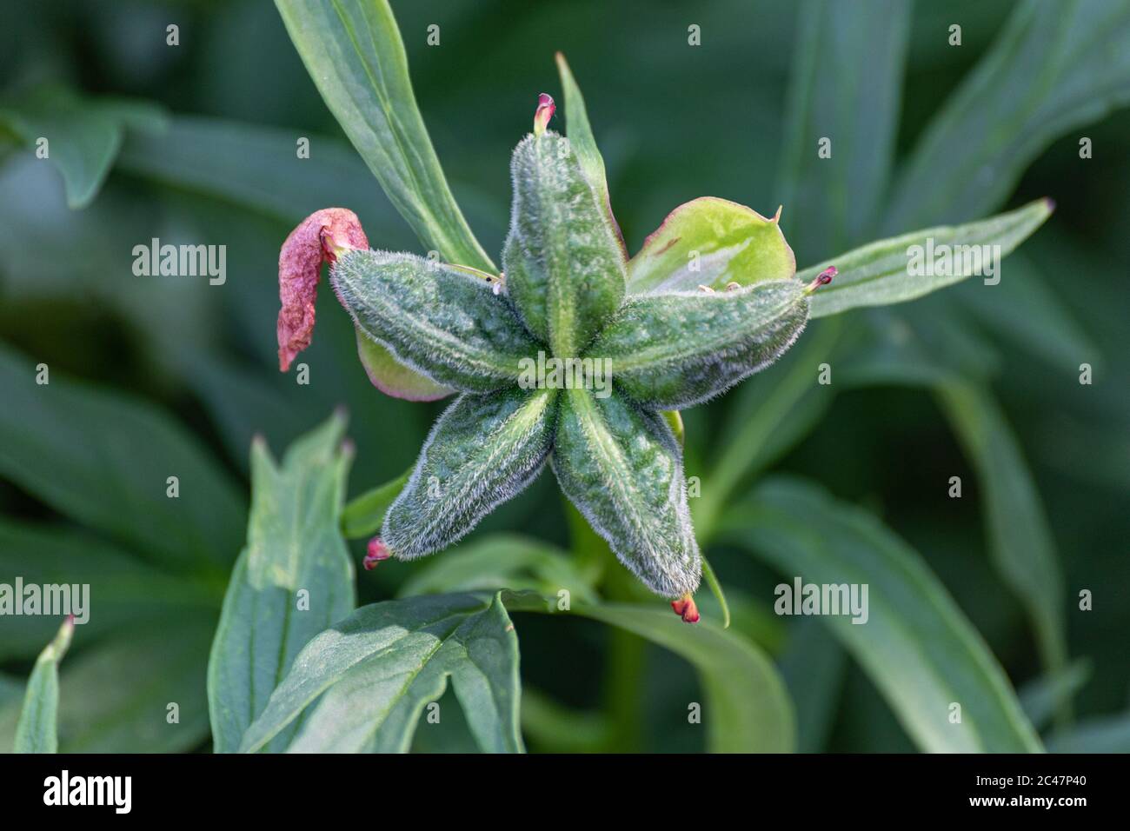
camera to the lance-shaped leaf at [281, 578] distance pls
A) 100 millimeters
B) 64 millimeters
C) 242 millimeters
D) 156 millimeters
C
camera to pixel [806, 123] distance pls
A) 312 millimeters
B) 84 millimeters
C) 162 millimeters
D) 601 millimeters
A
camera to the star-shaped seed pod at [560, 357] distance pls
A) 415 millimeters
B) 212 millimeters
B
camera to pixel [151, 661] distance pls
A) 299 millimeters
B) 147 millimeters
A
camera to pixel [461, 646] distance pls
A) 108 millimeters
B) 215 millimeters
B
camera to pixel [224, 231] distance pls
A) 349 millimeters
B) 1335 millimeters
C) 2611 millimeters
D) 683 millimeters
A
